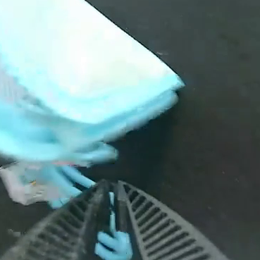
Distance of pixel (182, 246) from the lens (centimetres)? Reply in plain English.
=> From where the picture was taken, pixel (182, 246) is about 9 cm away.
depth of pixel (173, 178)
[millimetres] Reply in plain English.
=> The depth of pixel (173, 178) is 225 mm.
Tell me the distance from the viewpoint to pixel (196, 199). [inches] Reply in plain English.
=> In this image, the depth of pixel (196, 199) is roughly 9 in.
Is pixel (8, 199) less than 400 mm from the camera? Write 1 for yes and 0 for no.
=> 1
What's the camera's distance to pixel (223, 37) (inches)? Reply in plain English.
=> Pixel (223, 37) lies at roughly 12 in from the camera.
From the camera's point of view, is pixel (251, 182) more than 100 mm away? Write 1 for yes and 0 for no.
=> 1
